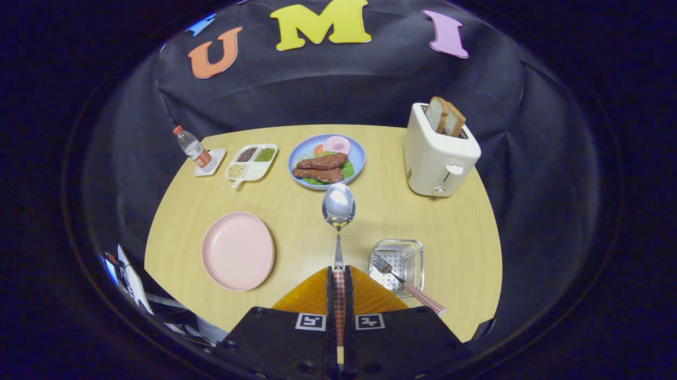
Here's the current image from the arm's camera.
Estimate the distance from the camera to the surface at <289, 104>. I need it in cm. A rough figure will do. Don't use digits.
Sixty-one centimetres
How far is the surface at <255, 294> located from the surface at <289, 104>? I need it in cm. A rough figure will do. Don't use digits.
Seventy-four centimetres
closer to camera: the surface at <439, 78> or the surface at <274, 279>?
The surface at <274, 279>
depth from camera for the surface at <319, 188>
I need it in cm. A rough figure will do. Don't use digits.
Forty centimetres
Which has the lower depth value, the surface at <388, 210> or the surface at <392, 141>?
The surface at <388, 210>
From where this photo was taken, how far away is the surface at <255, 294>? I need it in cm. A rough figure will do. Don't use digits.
Twenty-six centimetres
